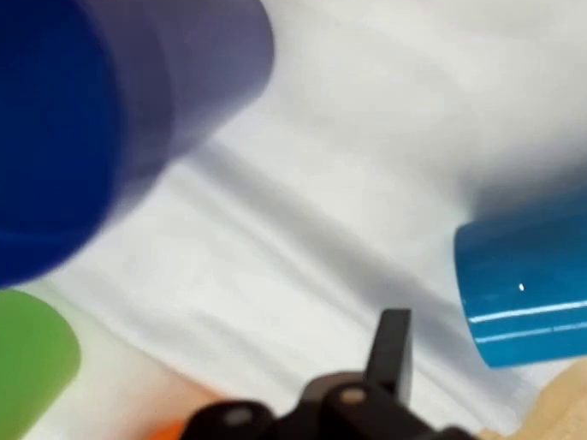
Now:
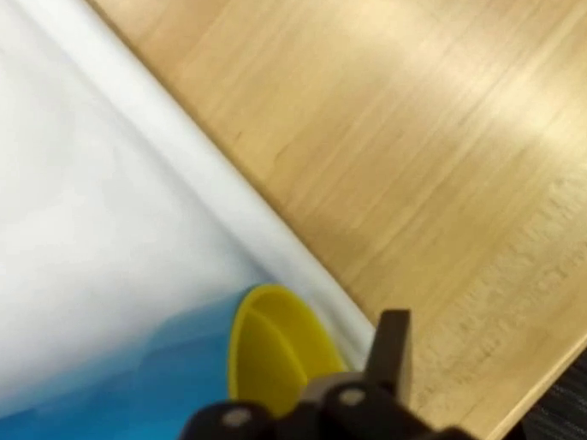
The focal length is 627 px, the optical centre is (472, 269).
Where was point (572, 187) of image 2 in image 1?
out of view
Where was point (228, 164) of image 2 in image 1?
out of view
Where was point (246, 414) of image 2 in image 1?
on the gripper
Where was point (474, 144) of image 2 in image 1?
out of view
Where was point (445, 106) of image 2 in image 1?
out of view
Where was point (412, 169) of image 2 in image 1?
out of view
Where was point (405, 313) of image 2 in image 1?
on the gripper
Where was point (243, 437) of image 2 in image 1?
on the gripper
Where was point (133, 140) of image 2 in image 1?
out of view
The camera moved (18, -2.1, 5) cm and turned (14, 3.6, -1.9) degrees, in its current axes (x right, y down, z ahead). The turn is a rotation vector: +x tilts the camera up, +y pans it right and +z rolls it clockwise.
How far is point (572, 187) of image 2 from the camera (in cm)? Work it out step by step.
Same point in image 1: out of view, so can't triangulate
Estimated depth ~ 23.7 cm
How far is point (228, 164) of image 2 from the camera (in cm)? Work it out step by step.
Same point in image 1: out of view, so can't triangulate
Estimated depth ~ 23.0 cm
